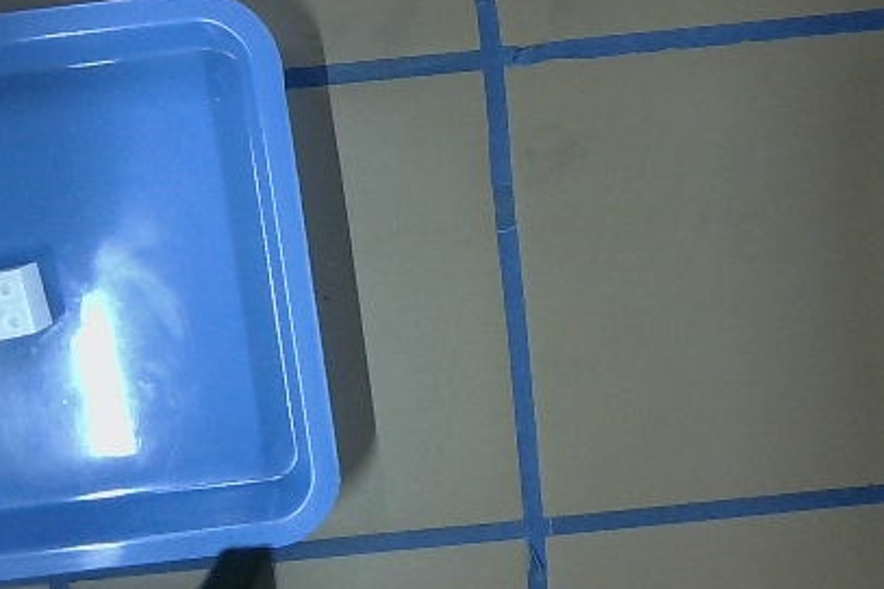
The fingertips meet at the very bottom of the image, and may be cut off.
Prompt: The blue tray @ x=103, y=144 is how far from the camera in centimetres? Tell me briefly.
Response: It's about 49.3 cm away.

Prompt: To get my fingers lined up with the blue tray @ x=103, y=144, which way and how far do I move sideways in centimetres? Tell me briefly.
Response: 20.7 cm left, roughly.

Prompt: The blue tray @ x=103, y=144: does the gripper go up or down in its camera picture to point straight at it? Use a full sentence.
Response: It has to go up to point at the blue tray @ x=103, y=144.

